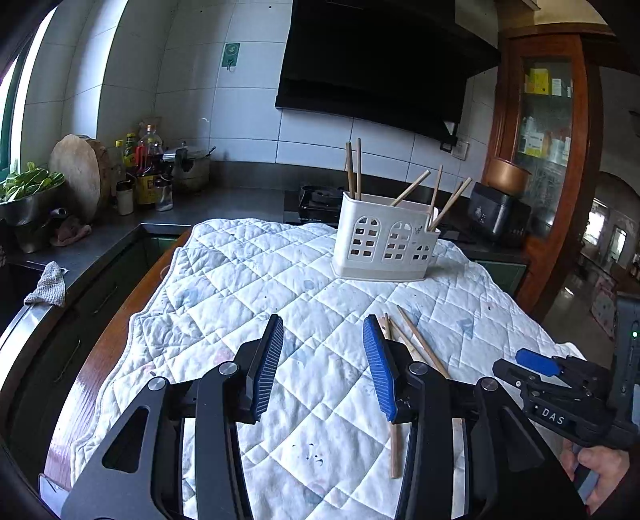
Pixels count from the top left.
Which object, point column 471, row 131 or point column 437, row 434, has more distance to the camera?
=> point column 471, row 131
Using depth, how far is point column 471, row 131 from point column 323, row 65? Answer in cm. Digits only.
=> 88.8
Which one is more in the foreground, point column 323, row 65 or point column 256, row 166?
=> point column 323, row 65
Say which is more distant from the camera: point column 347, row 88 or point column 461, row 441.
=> point column 347, row 88
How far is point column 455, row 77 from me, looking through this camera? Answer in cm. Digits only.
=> 83.6
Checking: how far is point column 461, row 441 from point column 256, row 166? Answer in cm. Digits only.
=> 114.6
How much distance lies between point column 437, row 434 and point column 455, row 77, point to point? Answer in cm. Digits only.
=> 137.9
